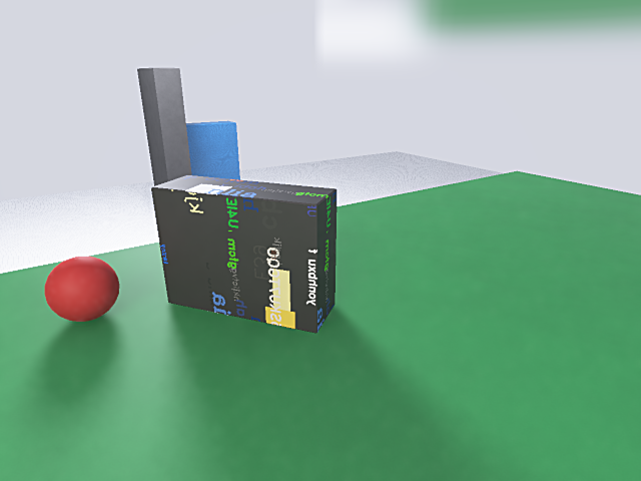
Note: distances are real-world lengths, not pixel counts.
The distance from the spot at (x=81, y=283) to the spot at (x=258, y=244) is 110 mm.
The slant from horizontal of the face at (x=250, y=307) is 90 degrees.
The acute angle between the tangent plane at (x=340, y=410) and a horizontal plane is 0 degrees.
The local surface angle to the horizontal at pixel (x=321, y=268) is 90 degrees.
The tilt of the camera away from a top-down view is 68 degrees.
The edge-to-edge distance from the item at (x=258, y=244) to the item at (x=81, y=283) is 28 mm.
